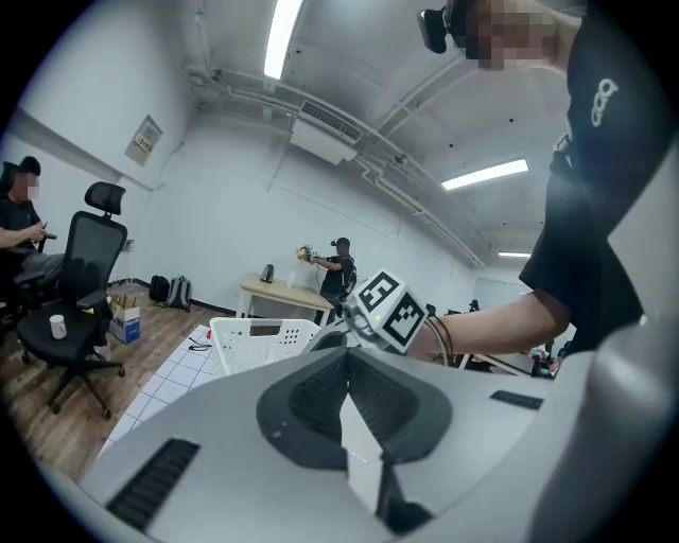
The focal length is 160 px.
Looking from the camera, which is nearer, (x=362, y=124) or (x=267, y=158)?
(x=362, y=124)

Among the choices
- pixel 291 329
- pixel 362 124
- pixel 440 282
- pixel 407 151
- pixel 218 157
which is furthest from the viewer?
pixel 440 282

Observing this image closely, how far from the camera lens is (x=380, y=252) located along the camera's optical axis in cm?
318.0

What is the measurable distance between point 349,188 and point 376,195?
59.4cm

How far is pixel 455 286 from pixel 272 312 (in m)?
5.209

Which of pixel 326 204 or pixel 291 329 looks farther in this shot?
pixel 326 204

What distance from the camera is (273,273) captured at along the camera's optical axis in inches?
76.67

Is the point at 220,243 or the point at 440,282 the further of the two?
the point at 440,282

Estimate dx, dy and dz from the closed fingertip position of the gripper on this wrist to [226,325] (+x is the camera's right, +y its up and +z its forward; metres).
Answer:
(-0.235, -0.054, 0.157)

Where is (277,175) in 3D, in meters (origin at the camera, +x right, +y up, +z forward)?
(-1.037, 1.540, 2.265)

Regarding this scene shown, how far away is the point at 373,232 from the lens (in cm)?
307.7

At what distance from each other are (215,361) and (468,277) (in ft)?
21.775

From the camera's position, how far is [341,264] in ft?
6.772

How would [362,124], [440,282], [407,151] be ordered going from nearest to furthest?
[362,124] < [407,151] < [440,282]

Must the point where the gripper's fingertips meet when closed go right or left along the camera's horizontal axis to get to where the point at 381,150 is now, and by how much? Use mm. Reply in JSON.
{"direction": "right", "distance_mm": 668}

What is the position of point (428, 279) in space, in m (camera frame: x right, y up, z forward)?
(2.243, -0.231, 3.862)

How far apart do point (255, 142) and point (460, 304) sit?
7.062 metres

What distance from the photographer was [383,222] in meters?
3.141

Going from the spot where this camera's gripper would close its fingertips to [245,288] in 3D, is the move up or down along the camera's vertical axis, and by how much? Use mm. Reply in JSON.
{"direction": "down", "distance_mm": 125}

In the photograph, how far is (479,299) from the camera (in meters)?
4.397

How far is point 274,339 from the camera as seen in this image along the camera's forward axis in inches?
14.09

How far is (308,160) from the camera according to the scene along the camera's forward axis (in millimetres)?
2417

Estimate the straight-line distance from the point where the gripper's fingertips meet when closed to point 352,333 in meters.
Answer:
0.110

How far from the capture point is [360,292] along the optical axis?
0.767 ft

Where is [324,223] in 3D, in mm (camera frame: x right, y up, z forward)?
(-301, 814, 2672)

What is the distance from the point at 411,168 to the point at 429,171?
517mm

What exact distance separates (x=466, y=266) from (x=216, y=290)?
22.197ft
